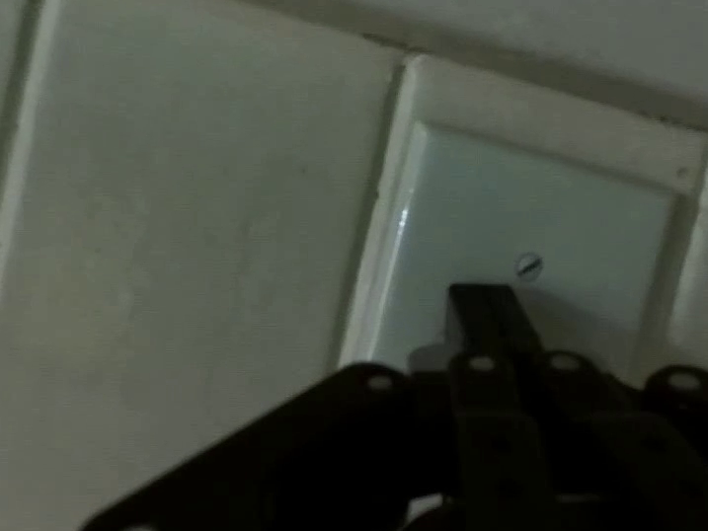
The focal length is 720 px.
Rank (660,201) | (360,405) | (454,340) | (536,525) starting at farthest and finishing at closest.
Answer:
(660,201) > (454,340) > (360,405) > (536,525)

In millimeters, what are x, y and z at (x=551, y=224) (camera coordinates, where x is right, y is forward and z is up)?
(48, 176, 10)

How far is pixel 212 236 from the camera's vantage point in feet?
0.544

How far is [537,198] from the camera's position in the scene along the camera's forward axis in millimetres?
175

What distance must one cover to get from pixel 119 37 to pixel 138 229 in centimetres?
4.2

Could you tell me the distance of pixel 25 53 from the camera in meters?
0.154

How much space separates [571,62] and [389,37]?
0.134 ft

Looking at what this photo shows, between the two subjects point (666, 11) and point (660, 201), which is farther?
point (660, 201)

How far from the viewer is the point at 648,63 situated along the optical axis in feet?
0.530

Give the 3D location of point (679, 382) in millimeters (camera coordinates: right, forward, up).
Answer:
(53, 120, -19)

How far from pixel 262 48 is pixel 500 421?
102 mm

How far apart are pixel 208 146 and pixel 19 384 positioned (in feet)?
0.223

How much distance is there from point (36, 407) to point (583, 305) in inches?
5.14

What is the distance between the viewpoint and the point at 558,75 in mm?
166

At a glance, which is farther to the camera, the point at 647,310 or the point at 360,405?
the point at 647,310

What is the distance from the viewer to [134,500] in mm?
92

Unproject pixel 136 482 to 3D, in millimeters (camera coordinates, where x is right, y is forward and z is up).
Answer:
(-50, 168, -50)

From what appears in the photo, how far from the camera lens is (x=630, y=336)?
0.183 metres

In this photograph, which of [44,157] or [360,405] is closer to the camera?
[360,405]

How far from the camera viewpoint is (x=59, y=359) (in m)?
0.162

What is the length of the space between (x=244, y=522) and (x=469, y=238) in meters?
0.100

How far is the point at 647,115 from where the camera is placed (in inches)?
7.09

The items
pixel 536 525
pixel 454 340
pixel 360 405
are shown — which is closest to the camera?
pixel 536 525
